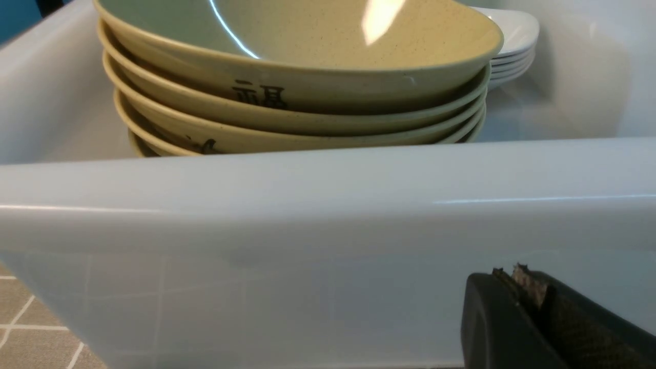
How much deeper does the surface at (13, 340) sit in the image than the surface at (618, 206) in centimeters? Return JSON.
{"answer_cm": 13.9}

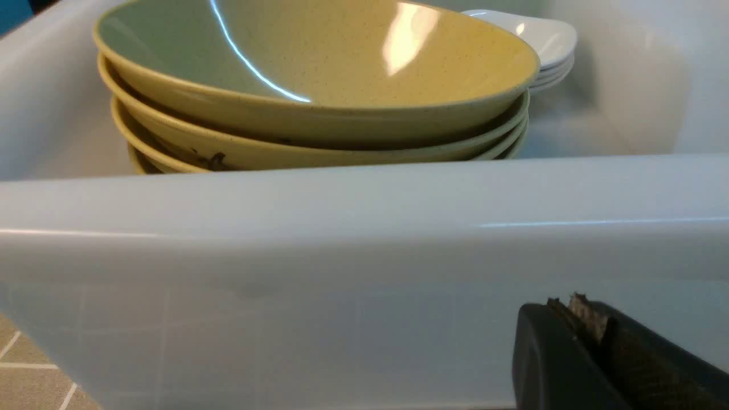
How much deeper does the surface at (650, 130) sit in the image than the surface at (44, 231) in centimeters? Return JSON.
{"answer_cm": 25.4}

